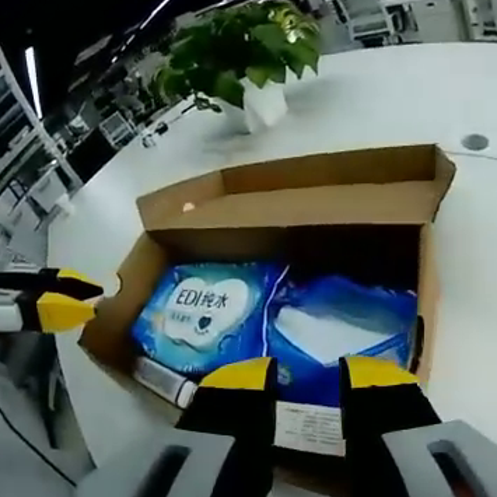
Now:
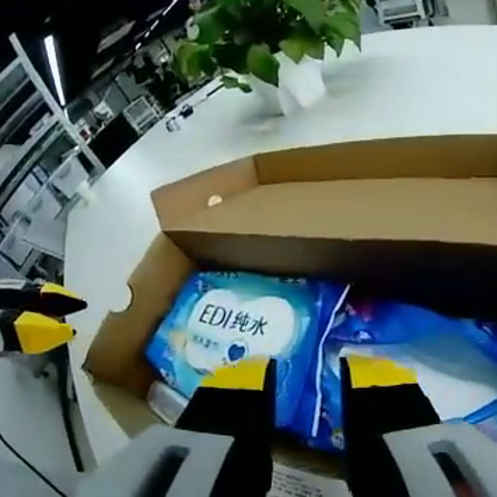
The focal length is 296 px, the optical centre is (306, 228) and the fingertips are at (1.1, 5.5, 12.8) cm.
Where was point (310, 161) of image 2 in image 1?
[267, 173]
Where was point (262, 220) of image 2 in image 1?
[225, 218]
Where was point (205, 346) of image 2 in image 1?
[180, 321]
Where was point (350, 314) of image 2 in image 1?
[290, 287]
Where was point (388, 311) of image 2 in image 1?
[320, 284]
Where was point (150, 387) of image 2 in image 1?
[135, 360]
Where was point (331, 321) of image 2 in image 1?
[274, 291]
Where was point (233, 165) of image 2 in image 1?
[204, 178]
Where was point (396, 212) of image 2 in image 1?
[325, 209]
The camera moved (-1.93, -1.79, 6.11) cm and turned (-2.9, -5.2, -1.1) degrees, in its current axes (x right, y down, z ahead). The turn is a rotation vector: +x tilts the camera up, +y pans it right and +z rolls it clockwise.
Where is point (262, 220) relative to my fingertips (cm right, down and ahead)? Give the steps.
Match in image 1: (225, 218)
Lens distortion: small
Without the rotation = (225, 218) rotated by (2.9, 5.2, 1.1) degrees = (253, 202)
Parallax in y = 202 - 220 = -18 px
Pixels from centre = 202 - 228 = -26 px
Depth = (focal length × move down - pixels from centre × move ahead) / parallax = (296 × (-1.79) - (-26) × 6.11) / (-18) = (-529.84 - (-158.86)) / (-18) = -370.98 / (-18) = 20.6 cm
Right of the camera = (x - centre x) × depth / focal length = (262 - 306) × 20.6 / 296 = -3.1 cm
Down from the camera = (y - centre y) × depth / focal length = (220 - 228) × 20.6 / 296 = -0.6 cm
From the fingertips = (right, down, depth) - fingertips = (-3.1, -0.6, 20.6) - (1.1, 5.5, 12.8) = (-4.2, -6.1, 7.8) cm
Between the fingers? no
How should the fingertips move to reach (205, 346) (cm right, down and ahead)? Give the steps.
Match in image 1: (180, 321)
Lens distortion: large, but it mostly cancels out here
Without the rotation = (180, 321) rotated by (2.9, 5.2, 1.1) degrees = (211, 300)
Parallax in y = 300 - 346 = -46 px
Pixels from centre = 300 - 228 = 72 px
Depth = (focal length × move down - pixels from centre × move ahead) / parallax = (296 × (-1.79) - 72 × 6.11) / (-46) = (-529.84 - 439.92) / (-46) = -969.76 / (-46) = 21.1 cm
Right of the camera ≈ -8.0 cm
Down from the camera ≈ 9.4 cm
From the fingertips = (right, down, depth) - fingertips = (-8.0, 9.4, 21.1) - (1.1, 5.5, 12.8) = (-9.1, 3.9, 8.3) cm
Between the fingers? no
